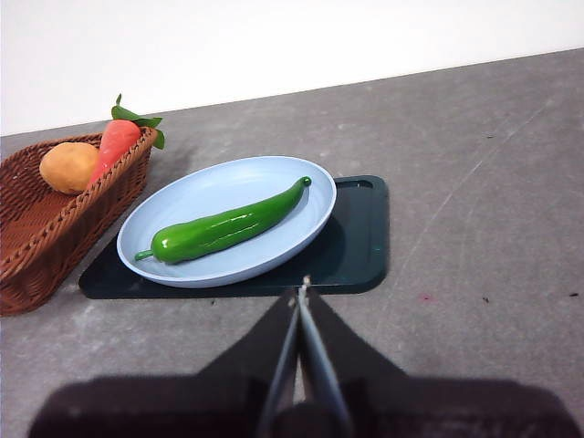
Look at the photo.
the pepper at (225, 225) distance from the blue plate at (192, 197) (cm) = 10.4
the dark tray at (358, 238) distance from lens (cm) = 34.4
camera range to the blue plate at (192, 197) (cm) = 43.6
